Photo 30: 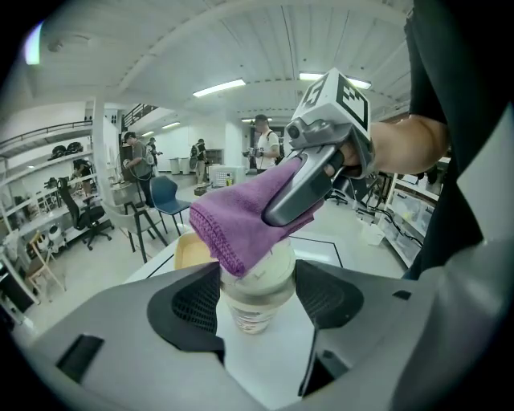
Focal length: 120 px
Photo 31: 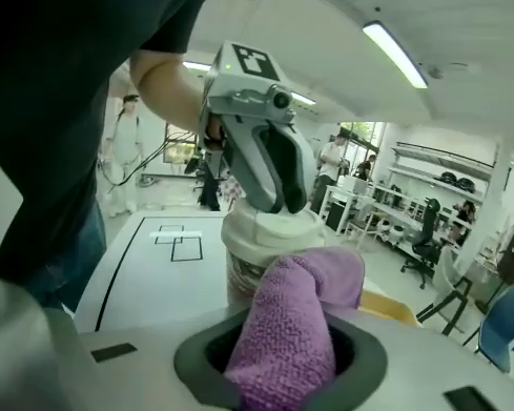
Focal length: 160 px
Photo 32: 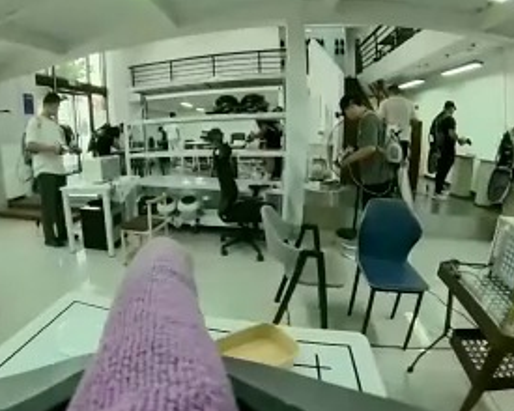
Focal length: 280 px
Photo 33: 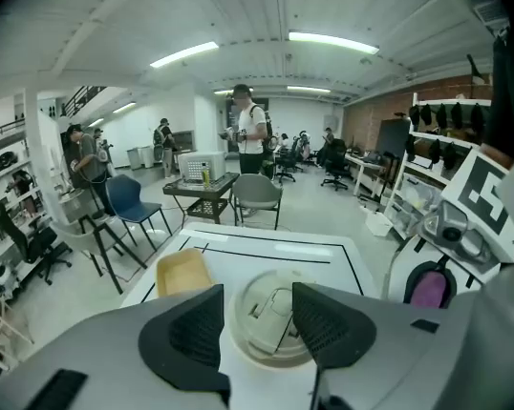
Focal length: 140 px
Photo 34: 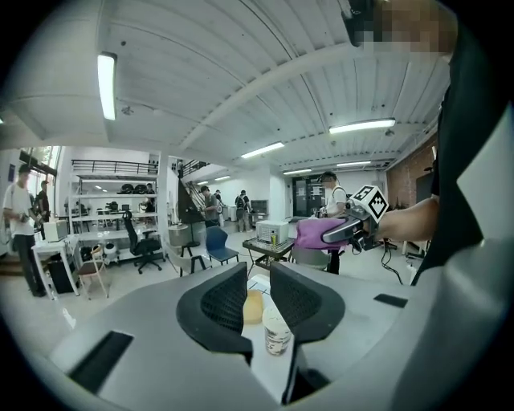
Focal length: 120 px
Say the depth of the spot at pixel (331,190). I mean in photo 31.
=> 2.78 meters
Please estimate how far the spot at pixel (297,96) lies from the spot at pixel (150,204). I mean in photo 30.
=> 5.17 meters
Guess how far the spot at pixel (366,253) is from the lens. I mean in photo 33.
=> 1.51 meters
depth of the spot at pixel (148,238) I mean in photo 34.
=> 1.94 meters
